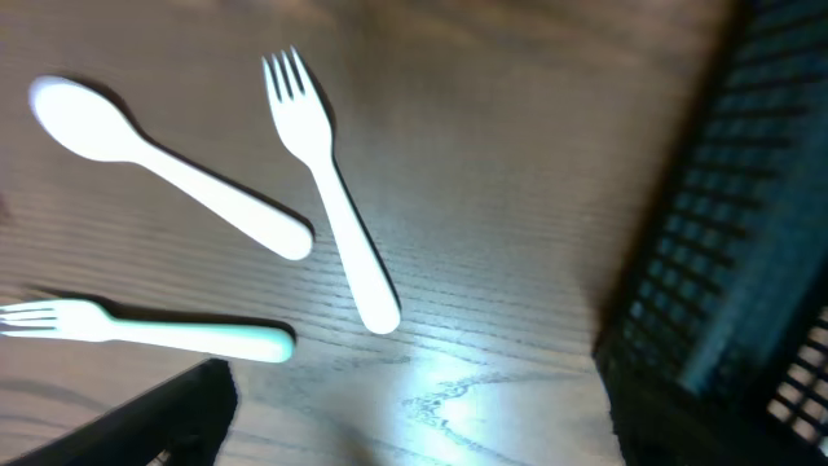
Are your fingers closer to the spoon seen at 82,118 or the fork seen at 300,117?
Answer:
fork
